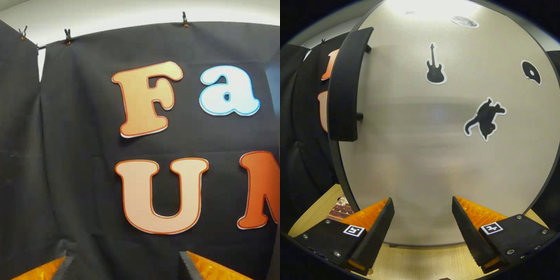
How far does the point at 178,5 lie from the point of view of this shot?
The distance from the camera to the point at 178,5 comes out to 132.9 cm.

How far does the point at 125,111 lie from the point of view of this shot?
The distance from the camera to the point at 125,111 comes out to 87.3 cm.

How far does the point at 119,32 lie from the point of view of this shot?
The distance from the camera to the point at 119,32 comes out to 96.5 cm.

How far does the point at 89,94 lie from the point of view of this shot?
The distance from the camera to the point at 89,94 comes out to 91.8 cm.

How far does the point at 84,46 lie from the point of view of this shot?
The distance from the camera to the point at 84,46 comes out to 98.8 cm.

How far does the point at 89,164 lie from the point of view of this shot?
The distance from the camera to the point at 89,164 comes out to 88.6 cm.

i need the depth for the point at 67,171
The estimated depth of the point at 67,171 from the camera is 86.1 cm.

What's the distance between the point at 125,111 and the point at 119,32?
The segment joining the point at 125,111 and the point at 119,32 has a length of 48.0 cm.

